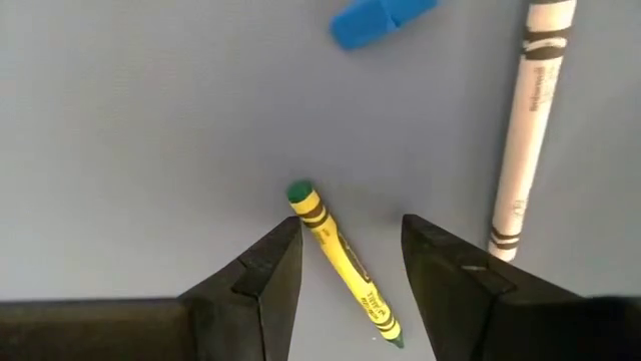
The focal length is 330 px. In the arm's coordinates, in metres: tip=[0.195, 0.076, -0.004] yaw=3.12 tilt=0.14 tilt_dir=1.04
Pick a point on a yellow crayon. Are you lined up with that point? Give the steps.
Yellow crayon: pixel (341, 255)
Spot straight below the gripper: (351, 225)
Offset right in the image ≈ -0.003 m
Offset up in the image ≈ -0.009 m
Image right, in the arm's axes = (cos(yaw), sin(yaw)) = (cos(3.12), sin(3.12)) = (-1.000, 0.022)
Image up, in the arm's axes = (-sin(yaw), cos(yaw)) = (-0.022, -1.000)
Move = offset right × image right + offset up × image up = -0.003 × (-1.000, 0.022) + (-0.009) × (-0.022, -1.000) = (0.003, 0.009) m
Target = tip + move = (0.195, 0.076) + (0.003, 0.009) = (0.198, 0.085) m
Length of the move = √(0.003² + 0.009²) = 0.009 m
Lined up (within 0.02 m)? 0.009 < 0.02, so yes
